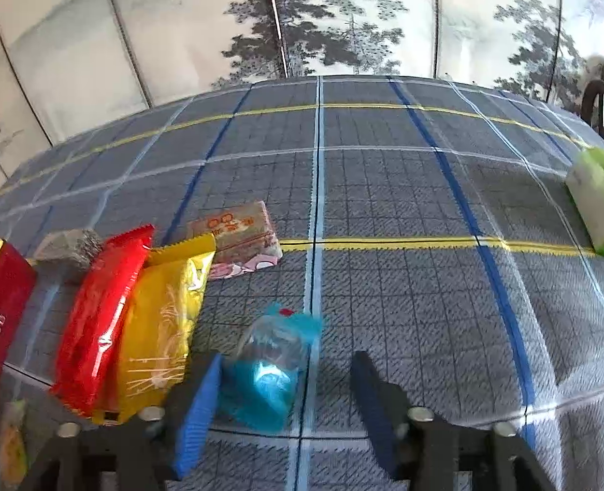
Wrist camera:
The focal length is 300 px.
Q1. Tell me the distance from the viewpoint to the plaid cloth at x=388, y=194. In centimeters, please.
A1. 20.1

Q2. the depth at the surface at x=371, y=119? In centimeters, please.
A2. 28.9

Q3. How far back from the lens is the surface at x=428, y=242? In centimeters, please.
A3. 16.9

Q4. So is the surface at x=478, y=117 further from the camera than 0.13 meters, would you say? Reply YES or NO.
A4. YES.

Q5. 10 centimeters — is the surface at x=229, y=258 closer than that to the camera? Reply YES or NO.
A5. NO.

